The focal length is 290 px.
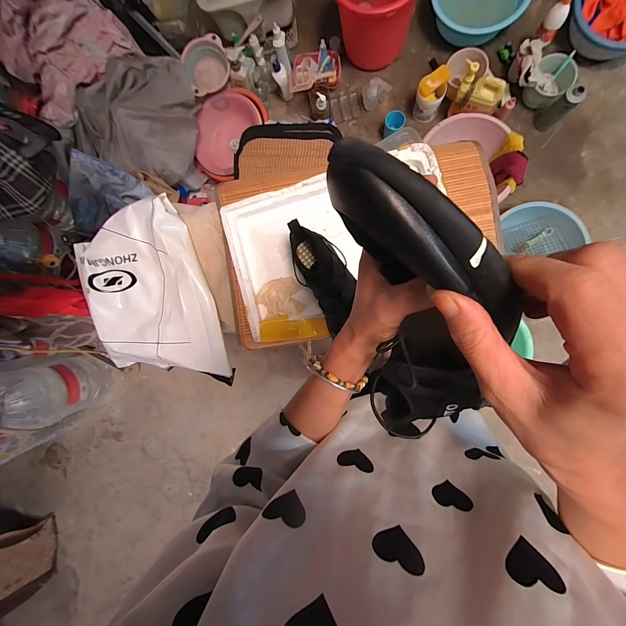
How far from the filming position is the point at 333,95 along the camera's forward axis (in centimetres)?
129.8

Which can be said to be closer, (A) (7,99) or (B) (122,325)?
(B) (122,325)

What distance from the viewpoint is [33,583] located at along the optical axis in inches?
64.78

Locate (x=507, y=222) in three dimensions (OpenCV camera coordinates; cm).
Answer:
(78.1, -36.2, 115.7)

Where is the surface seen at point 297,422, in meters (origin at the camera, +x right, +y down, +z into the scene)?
(-0.015, 0.108, 0.284)

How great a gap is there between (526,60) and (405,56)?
0.483 meters

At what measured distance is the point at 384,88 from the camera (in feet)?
3.967

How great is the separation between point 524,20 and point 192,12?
148.7 centimetres

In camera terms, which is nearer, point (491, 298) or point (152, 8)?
point (491, 298)

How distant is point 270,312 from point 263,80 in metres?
1.248

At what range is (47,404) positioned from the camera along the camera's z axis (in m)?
1.205

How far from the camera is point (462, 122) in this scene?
42.71 inches

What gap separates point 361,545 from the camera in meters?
0.196

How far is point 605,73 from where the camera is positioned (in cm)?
120.6

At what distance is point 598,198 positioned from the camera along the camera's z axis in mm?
1189

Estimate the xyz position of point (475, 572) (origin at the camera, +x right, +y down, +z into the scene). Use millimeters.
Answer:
(101, 161, 179)

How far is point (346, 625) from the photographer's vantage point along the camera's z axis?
0.156 m

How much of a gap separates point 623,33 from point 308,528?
2.032 metres

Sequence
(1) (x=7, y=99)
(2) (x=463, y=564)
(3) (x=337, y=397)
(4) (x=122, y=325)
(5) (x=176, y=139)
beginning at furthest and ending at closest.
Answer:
1. (1) (x=7, y=99)
2. (5) (x=176, y=139)
3. (4) (x=122, y=325)
4. (3) (x=337, y=397)
5. (2) (x=463, y=564)

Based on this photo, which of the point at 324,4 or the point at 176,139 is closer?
the point at 176,139

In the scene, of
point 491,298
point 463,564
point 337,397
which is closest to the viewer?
point 491,298

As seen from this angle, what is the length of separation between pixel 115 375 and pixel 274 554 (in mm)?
1596

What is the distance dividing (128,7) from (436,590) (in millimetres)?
1998
